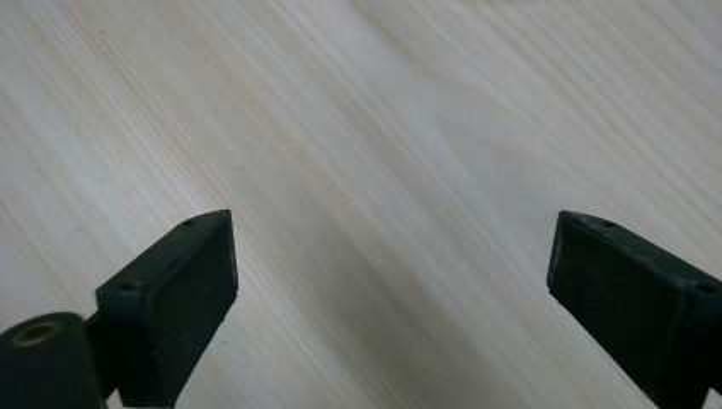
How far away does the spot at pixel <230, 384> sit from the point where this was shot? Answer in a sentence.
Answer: From the viewpoint of this photo, the spot at pixel <230, 384> is 14.1 cm away.
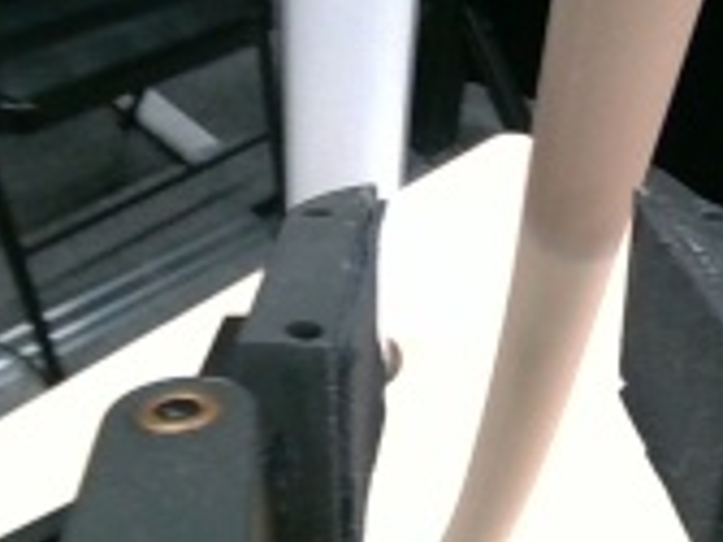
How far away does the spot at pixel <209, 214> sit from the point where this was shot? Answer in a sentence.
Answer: From the viewpoint of this photo, the spot at pixel <209, 214> is 160.8 cm away.
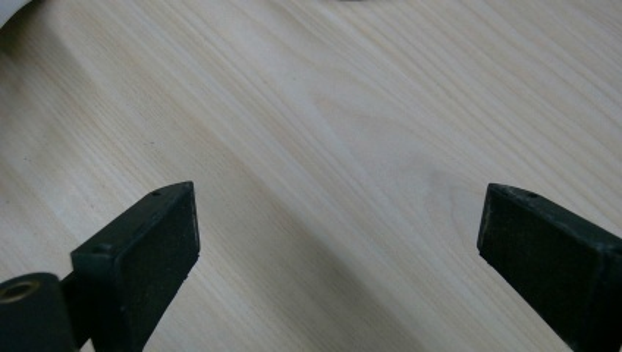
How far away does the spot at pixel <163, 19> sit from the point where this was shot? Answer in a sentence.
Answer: From the viewpoint of this photo, the spot at pixel <163, 19> is 17.7 cm away.
